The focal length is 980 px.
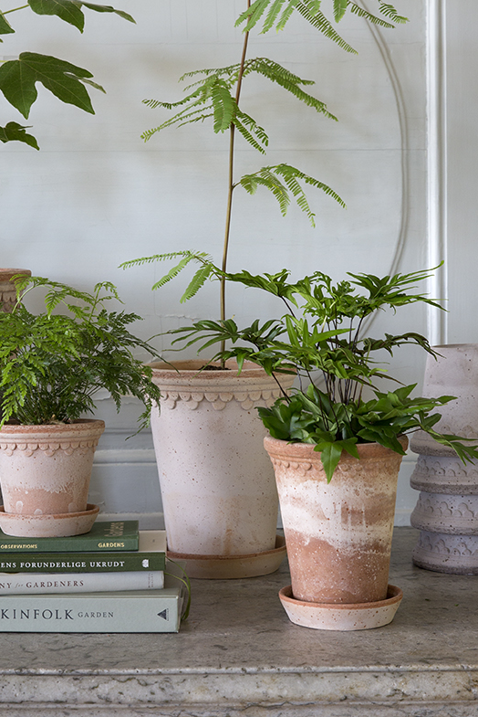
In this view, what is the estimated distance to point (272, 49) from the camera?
1.44 m

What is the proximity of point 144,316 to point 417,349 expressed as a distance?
1.36 feet

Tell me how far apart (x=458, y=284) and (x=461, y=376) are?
0.85 ft

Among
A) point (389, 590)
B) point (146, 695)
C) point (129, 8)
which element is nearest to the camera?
point (146, 695)

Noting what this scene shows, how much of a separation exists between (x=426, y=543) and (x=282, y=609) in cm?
27

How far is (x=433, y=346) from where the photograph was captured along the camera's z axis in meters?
1.36

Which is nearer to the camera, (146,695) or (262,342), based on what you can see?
(146,695)

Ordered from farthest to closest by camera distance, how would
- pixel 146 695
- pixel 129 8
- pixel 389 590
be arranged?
pixel 129 8 > pixel 389 590 > pixel 146 695

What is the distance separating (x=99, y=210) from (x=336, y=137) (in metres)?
0.37

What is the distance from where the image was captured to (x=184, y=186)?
1.46 m

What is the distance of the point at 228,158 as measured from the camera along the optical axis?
145 centimetres

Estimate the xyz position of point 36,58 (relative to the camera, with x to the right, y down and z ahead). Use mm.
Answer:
(-261, -386, 1221)

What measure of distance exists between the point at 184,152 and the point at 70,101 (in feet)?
0.87

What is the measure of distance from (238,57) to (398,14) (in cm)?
25

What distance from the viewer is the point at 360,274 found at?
143cm

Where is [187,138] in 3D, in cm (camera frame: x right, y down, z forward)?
(-8, -33, 145)

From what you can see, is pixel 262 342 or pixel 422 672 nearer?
pixel 422 672

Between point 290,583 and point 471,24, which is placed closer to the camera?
point 290,583

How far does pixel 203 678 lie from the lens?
90 centimetres

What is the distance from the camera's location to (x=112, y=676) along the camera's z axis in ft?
2.92

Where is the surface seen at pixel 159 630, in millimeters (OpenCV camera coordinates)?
(-80, 268, 996)

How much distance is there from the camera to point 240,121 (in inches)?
53.3

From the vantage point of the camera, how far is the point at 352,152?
57.6 inches
